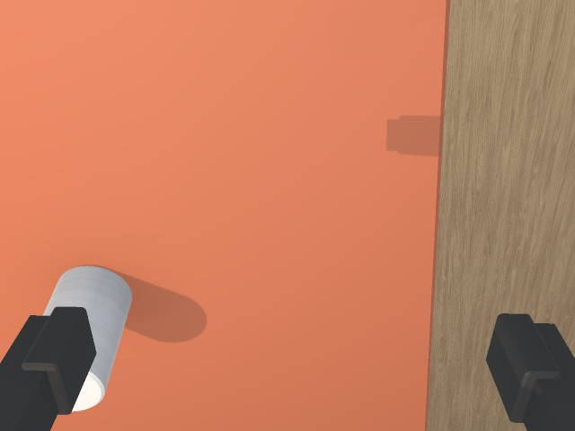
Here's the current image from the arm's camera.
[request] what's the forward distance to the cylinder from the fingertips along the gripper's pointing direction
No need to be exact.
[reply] 103 mm
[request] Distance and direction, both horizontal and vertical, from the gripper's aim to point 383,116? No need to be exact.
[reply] Right 37 mm; up 4 mm
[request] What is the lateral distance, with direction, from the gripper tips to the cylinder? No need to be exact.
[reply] Left 88 mm
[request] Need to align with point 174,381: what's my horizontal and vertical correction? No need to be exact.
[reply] Left 73 mm; down 178 mm
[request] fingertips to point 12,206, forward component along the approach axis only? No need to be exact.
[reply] 126 mm
